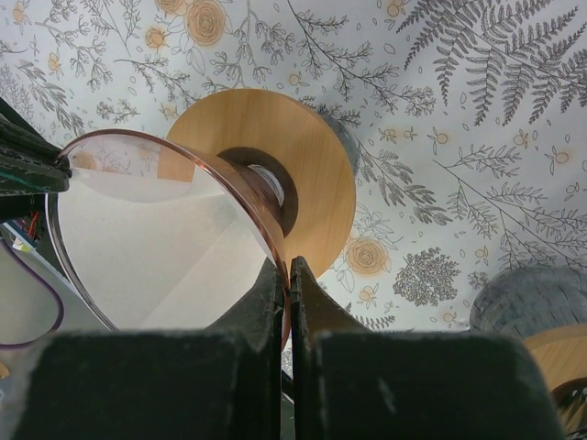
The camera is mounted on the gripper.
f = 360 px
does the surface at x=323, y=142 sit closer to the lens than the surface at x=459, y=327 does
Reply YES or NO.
YES
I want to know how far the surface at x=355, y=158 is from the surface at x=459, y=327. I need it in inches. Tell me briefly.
About 7.6 inches, straight-line.
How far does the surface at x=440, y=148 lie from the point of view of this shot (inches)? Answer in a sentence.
It's 11.7 inches away.
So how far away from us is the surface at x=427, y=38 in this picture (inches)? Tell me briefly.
Roughly 10.8 inches.
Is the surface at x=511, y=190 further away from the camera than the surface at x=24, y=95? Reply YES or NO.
NO
